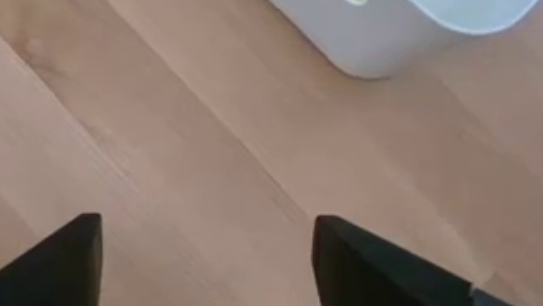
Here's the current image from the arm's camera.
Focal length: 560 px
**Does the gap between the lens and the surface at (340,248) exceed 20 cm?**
No

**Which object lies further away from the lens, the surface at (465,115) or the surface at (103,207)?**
Probably the surface at (465,115).

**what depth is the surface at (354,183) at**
Around 26.2 cm.

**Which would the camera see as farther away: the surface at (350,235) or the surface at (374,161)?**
The surface at (374,161) lies farther out.

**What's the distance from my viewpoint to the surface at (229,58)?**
Maybe 26.0 cm.

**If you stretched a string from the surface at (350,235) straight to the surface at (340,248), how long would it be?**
Roughly 0.4 cm.

